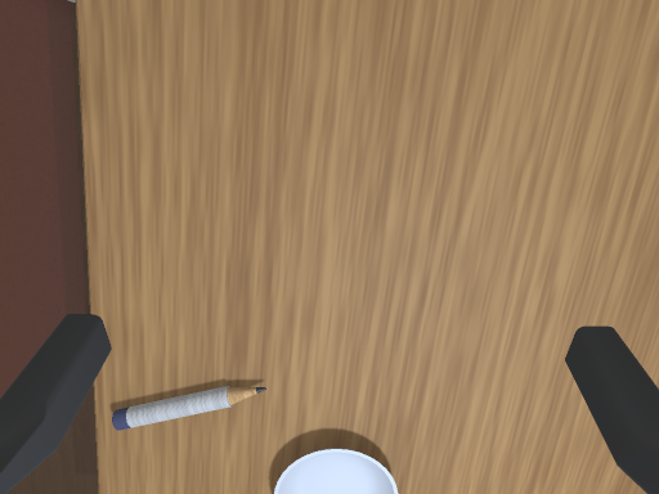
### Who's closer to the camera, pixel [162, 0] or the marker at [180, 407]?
Looks like pixel [162, 0].

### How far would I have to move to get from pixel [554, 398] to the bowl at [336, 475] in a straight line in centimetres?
About 18.6 centimetres, straight-line.

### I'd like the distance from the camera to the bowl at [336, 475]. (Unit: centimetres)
40.9 centimetres from the camera.

